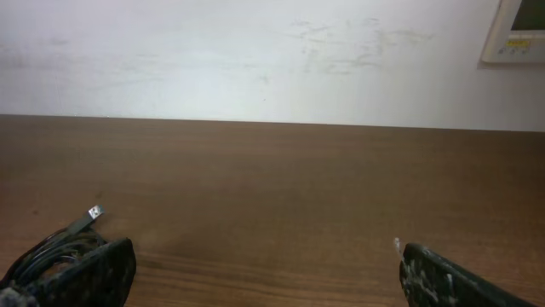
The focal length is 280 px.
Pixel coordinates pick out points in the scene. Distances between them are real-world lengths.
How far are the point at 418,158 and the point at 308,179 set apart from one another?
0.211 meters

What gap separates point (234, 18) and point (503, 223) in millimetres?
538

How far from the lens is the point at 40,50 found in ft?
2.006

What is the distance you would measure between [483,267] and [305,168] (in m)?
0.257

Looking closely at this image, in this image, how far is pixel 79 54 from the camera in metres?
0.605

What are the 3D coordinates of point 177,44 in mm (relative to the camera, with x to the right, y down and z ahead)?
(-192, -224, 572)

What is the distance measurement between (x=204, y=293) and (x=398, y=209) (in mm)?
263

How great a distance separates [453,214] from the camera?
35.8cm

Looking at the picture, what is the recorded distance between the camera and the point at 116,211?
369mm

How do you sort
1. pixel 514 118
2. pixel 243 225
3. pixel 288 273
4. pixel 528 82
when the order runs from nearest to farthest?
pixel 288 273, pixel 243 225, pixel 528 82, pixel 514 118

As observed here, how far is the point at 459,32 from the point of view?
1.645ft

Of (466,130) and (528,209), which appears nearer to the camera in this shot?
(528,209)

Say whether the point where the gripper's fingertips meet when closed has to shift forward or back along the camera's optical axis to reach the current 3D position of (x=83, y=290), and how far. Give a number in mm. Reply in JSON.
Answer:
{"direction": "back", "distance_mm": 25}

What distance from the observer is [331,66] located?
1.830ft

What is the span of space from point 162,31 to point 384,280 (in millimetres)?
580

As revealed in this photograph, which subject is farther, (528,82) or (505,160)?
(528,82)

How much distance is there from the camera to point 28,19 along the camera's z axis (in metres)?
0.582

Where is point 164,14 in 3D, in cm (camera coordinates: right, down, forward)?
(-21.0, -27.4, 54.6)

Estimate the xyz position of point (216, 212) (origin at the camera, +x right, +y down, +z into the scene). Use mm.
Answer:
(-71, 80, 367)

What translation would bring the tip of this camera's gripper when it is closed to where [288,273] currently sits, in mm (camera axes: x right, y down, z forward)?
(19, 89, 189)

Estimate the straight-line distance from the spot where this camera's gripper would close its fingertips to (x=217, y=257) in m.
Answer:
0.231

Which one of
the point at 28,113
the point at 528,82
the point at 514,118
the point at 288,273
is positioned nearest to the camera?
the point at 288,273

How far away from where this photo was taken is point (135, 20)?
55.8 cm

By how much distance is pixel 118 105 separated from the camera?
65.5 centimetres

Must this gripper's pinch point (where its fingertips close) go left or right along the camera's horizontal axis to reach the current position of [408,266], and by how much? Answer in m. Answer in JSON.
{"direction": "right", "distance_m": 0.046}

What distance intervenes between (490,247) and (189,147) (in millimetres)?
471

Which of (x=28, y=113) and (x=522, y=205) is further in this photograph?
(x=28, y=113)
